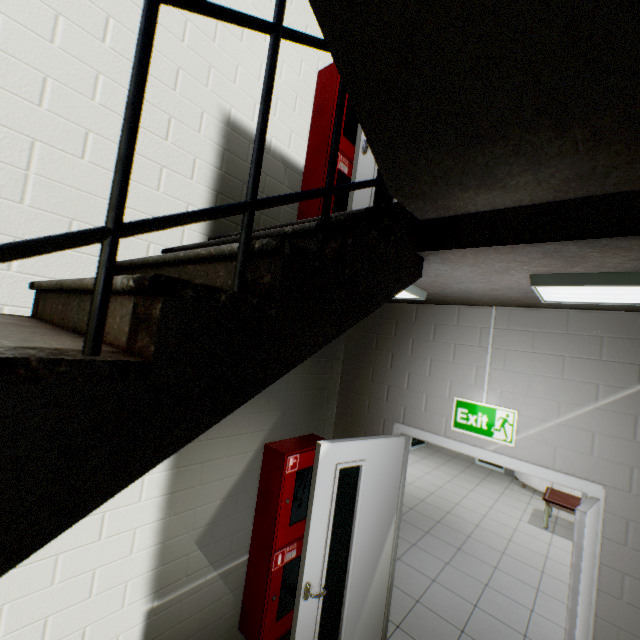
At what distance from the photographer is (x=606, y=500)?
6.97ft

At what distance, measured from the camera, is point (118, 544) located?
2.01m

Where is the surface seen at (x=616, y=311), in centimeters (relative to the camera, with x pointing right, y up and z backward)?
(205, 6, -221)

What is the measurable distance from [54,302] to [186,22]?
80.8 inches

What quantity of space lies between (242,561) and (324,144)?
3717mm

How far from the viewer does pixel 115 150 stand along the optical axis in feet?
6.07

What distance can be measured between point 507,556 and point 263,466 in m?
4.51

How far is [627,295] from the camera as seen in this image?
61.6 inches

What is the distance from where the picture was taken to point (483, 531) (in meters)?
5.45

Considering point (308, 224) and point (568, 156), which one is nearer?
point (568, 156)

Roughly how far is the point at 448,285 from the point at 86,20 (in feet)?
8.34

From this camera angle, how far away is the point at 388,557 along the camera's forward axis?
2.94 meters

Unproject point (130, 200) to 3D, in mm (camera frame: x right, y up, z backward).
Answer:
(-1141, 720, -1927)

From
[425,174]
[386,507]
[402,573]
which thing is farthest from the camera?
[402,573]

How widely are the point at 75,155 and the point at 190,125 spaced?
762 millimetres

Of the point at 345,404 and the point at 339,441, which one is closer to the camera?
the point at 339,441

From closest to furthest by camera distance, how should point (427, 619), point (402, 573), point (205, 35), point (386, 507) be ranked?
point (205, 35) < point (386, 507) < point (427, 619) < point (402, 573)

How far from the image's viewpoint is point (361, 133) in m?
2.60

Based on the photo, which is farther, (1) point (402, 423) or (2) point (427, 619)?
(2) point (427, 619)

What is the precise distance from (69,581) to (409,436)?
2.75 metres

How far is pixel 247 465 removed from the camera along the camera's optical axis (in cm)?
273

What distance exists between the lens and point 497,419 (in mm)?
2559

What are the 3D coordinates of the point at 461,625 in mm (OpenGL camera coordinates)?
(1541, -3326, -3484)
